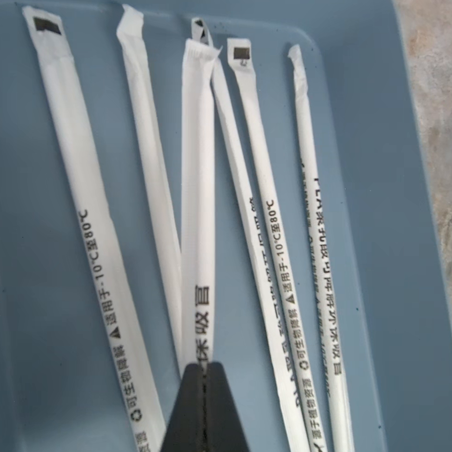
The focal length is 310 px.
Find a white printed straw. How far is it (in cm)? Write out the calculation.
Pixel: (131, 22)
Opposite edges: (126, 5), (182, 353)
Apparent span = sqrt((182 - 126)**2 + (353 - 5)**2) = 352 px
Actual span ~ 13.1 cm
Depth = focal length * actual span / apparent span = 310 * 13.1 / 352 = 11.5 cm
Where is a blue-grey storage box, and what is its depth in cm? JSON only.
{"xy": [23, 403], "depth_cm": 10.4}
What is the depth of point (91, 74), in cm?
12.1
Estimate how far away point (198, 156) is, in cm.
12.7
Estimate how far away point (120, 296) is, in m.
0.112
